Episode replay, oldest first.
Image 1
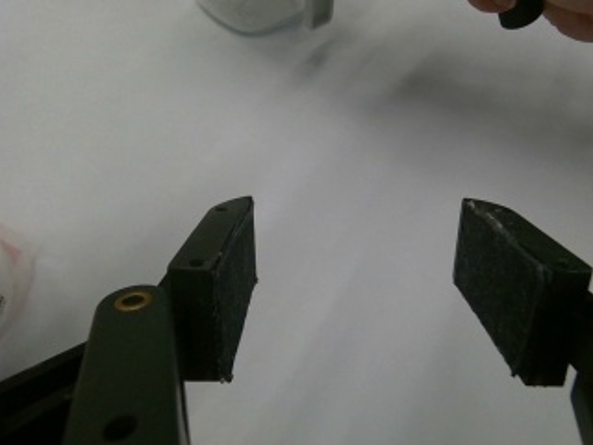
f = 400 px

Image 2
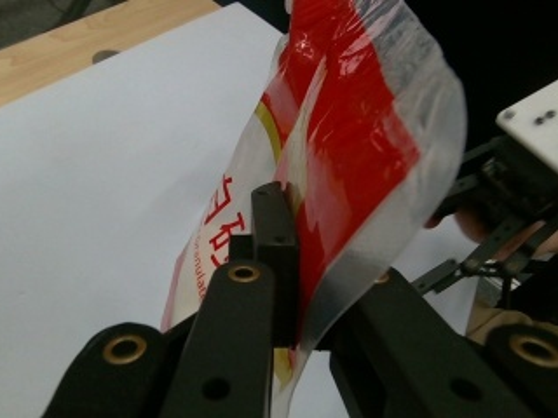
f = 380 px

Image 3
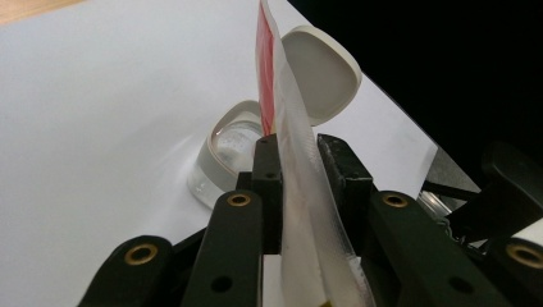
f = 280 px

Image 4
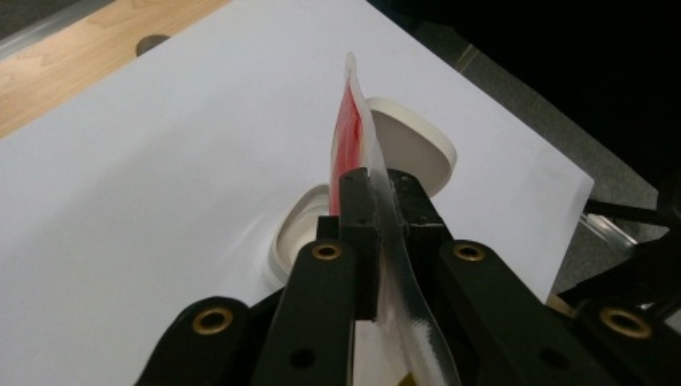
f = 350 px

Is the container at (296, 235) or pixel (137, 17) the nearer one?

The container at (296, 235)

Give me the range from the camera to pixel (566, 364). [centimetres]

5 centimeters

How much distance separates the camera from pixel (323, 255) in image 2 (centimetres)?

8 centimeters

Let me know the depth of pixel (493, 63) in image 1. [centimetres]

30 centimeters

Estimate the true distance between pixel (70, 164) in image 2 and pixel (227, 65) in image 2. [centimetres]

26 centimeters

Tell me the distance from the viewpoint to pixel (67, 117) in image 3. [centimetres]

27 centimeters

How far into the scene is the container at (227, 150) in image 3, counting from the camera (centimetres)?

27 centimeters

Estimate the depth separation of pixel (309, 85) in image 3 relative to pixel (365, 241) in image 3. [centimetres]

15 centimeters

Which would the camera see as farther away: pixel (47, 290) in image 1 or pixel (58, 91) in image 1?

Pixel (58, 91) in image 1

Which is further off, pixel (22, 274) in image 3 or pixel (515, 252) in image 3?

Pixel (22, 274) in image 3

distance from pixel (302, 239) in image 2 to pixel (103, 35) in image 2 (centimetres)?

51 centimeters

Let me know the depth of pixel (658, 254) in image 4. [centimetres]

42 centimeters

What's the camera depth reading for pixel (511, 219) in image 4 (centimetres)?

40 centimeters

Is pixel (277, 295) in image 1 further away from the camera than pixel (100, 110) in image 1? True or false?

False

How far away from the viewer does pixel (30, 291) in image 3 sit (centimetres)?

21 centimeters

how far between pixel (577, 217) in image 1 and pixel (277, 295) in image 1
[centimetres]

19 centimeters

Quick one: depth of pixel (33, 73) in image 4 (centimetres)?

35 centimeters

